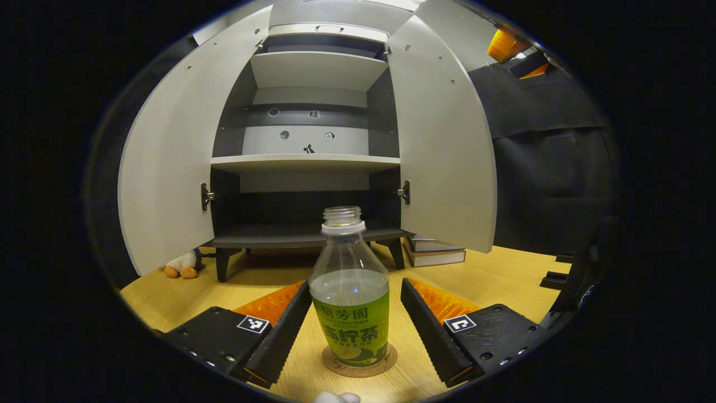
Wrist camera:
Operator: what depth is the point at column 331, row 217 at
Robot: Roughly 12.4 cm
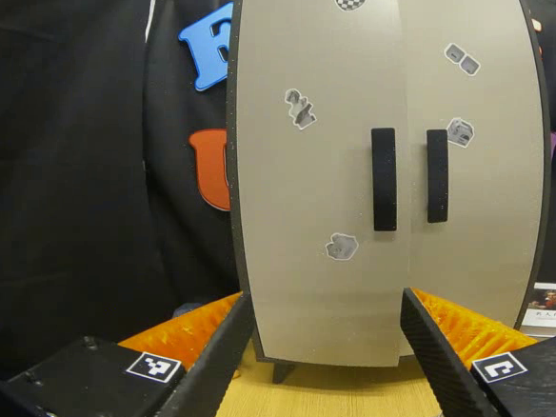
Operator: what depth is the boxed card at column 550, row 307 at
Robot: Roughly 49.9 cm
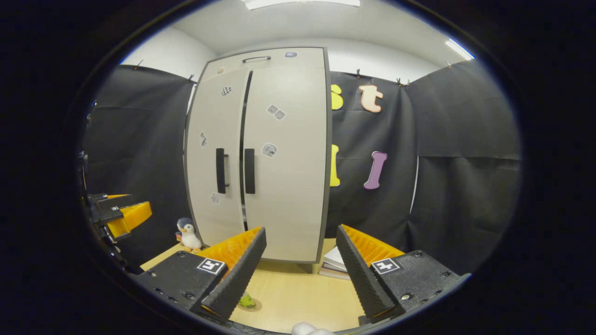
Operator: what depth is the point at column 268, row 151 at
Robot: Roughly 40.7 cm
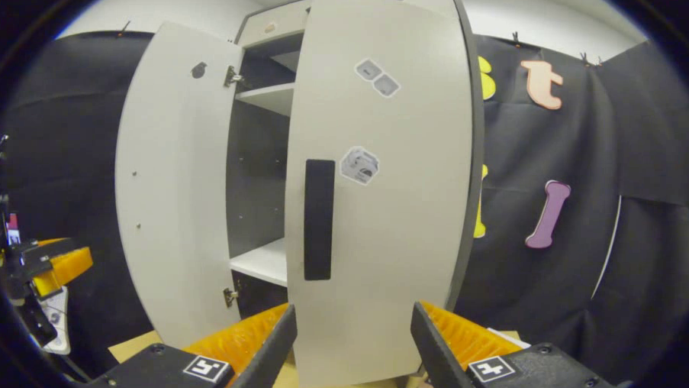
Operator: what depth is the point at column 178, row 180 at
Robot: Roughly 37.0 cm
